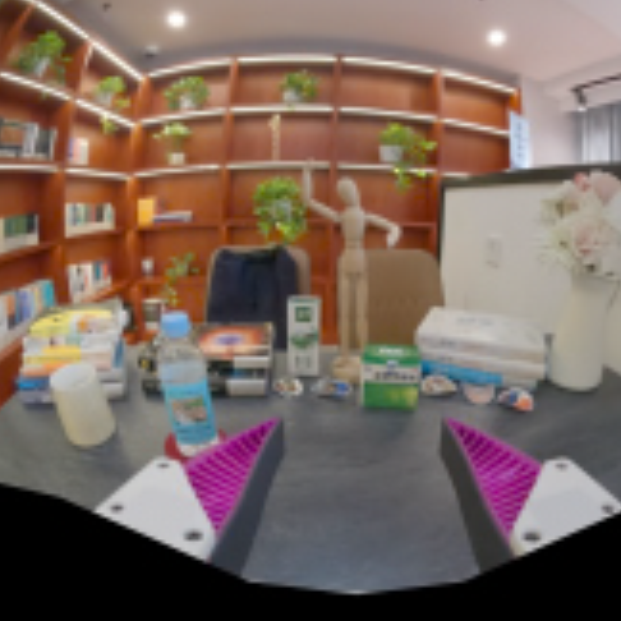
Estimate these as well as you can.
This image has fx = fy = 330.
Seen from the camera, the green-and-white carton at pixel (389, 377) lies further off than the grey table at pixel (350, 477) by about 112 mm.
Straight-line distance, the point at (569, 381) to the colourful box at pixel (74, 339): 856 mm.
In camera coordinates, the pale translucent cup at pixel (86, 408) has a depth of 338 mm.
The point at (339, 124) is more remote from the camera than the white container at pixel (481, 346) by 1743 mm.
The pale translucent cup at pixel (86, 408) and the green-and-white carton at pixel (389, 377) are 412 mm apart.
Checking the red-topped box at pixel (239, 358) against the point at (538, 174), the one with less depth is the red-topped box at pixel (239, 358).
